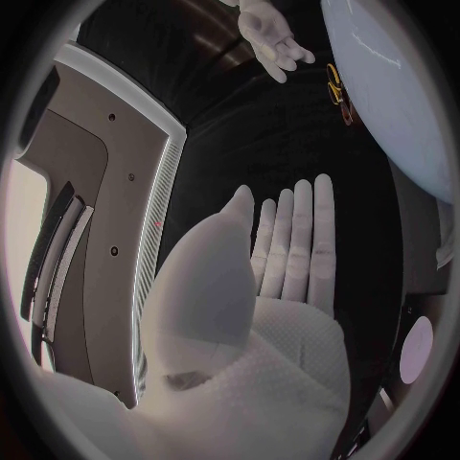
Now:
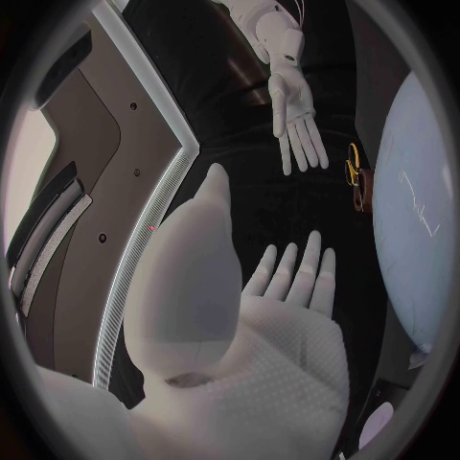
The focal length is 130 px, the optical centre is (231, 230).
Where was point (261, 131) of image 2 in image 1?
[241, 93]
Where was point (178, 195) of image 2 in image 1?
[176, 182]
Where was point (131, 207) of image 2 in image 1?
[134, 211]
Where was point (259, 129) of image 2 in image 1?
[240, 91]
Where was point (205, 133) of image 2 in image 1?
[188, 114]
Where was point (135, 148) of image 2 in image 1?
[124, 155]
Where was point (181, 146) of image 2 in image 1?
[168, 135]
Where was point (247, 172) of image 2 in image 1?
[237, 135]
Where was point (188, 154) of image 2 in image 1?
[176, 141]
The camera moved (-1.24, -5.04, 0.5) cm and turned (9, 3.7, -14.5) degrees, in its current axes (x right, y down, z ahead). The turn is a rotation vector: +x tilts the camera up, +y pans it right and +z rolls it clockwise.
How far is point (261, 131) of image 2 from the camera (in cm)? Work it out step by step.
Match in image 1: (241, 93)
Lens distortion: too large to triangulate
Estimated depth ≈ 113.2 cm
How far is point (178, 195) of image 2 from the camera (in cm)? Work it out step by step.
Match in image 1: (176, 182)
Lens distortion: too large to triangulate
Estimated depth ≈ 134.8 cm
